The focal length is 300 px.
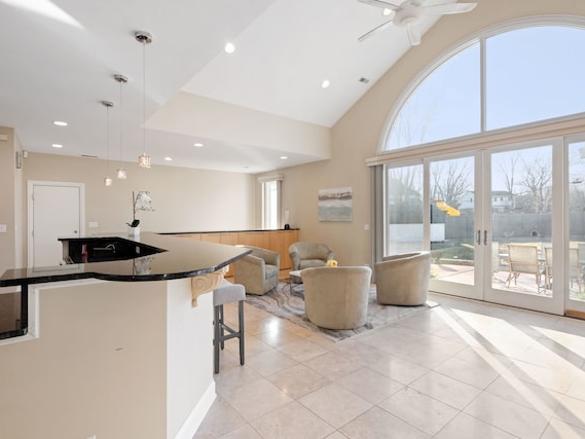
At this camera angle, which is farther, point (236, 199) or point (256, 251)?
point (236, 199)

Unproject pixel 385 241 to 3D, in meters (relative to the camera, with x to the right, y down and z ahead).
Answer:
(1.78, 0.42, 5.88)

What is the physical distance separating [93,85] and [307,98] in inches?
146

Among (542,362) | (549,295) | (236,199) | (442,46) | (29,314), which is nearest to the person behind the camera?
(29,314)

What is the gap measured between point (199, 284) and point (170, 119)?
11.3 feet

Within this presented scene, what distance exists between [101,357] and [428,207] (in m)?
5.14

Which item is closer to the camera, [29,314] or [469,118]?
[29,314]

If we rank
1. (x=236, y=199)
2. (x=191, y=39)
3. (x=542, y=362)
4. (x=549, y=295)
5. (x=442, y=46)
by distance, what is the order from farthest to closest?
(x=236, y=199) → (x=442, y=46) → (x=549, y=295) → (x=542, y=362) → (x=191, y=39)

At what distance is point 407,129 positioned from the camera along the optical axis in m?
5.57

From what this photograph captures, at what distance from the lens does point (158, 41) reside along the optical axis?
230 cm

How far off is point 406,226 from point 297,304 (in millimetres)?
2556

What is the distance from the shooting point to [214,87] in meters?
4.73

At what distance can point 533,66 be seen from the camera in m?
4.34

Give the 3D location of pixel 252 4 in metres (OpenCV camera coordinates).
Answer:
(-0.27, -1.43, 2.00)

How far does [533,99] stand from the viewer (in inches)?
169

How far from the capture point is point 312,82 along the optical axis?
5390 mm

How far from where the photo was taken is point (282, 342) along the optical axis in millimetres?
3228

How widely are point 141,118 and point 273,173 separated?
454 cm

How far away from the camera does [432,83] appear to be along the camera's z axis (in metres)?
5.34

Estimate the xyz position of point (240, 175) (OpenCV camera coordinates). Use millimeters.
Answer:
(-1531, -1281, 8664)

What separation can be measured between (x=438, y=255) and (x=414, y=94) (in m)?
2.92

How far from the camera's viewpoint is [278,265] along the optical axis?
18.3ft

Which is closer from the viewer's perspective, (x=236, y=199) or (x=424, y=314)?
(x=424, y=314)
